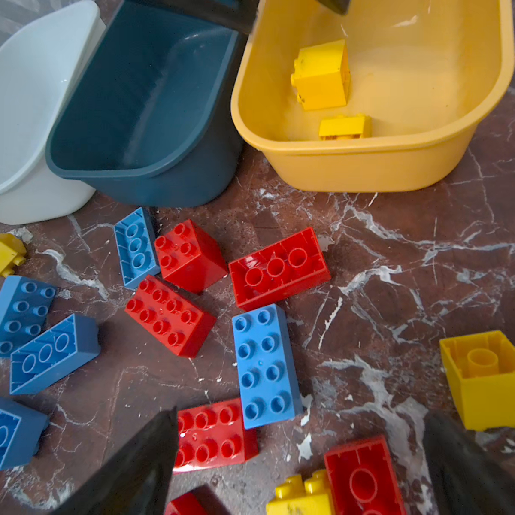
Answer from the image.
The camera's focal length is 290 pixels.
**Question:** Hey, can you tell whether the gripper is left or right of the dark teal tub at (144, 102) in this picture?
**Answer:** right

**Question:** State which way the red lego at (363, 477) must move sideways for it to be horizontally centred in the photo.
**Answer:** left

**Question:** For reaching the red lego at (363, 477), does the dark teal tub at (144, 102) go up or down in the picture?
**Answer:** down

**Question:** Suppose the dark teal tub at (144, 102) doesn't move. Would the red lego at (363, 477) have to travel farther from the camera or closer to the camera to reach it?
**Answer:** farther

